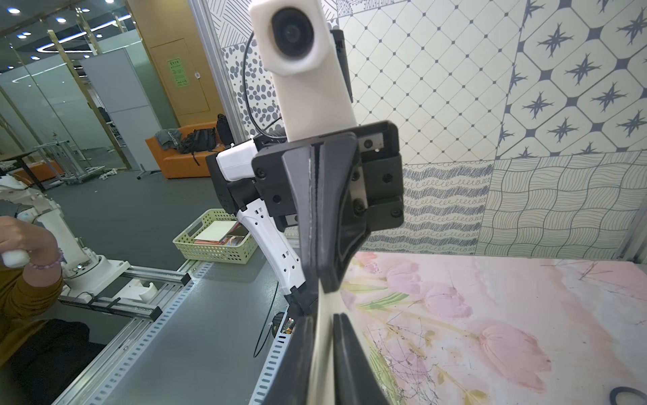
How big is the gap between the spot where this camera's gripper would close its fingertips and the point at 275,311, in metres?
0.583

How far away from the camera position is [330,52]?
0.423 ft

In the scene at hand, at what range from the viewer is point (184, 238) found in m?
0.856

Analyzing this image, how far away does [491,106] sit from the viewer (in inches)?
20.32

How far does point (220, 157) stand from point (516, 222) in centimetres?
77.9

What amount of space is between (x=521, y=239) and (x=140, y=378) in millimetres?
1049

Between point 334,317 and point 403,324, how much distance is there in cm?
52.6

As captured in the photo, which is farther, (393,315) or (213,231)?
(213,231)

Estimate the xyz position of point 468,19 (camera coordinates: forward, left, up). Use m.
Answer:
(0.456, -0.300, 0.335)

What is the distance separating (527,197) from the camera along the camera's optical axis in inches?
23.29

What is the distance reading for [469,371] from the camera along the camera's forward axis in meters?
0.431

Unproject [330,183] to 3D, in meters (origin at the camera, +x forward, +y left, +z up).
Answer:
(0.112, -0.005, 0.007)

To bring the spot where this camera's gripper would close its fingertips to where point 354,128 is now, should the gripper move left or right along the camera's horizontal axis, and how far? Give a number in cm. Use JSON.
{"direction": "right", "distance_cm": 2.2}

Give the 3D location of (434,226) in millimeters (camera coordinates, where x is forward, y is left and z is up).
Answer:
(700, -354, -84)

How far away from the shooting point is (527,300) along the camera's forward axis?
20.50 inches

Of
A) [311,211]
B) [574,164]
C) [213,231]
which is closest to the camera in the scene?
[311,211]

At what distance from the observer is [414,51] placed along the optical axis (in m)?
0.502

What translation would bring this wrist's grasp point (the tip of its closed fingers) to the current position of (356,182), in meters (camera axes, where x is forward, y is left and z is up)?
(0.048, -0.022, 0.060)

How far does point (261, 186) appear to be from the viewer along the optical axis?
0.521ft

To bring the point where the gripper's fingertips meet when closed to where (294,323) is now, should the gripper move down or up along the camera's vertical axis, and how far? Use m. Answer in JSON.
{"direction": "down", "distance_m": 0.244}

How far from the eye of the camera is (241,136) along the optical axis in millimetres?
717

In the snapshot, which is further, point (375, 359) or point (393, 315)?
point (393, 315)

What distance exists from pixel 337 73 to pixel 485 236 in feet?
2.426

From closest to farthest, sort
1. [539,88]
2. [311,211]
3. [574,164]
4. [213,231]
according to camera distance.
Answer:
[311,211] < [539,88] < [574,164] < [213,231]

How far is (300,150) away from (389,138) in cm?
6.0

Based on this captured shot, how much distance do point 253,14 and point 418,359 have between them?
0.576m

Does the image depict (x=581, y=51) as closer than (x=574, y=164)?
Yes
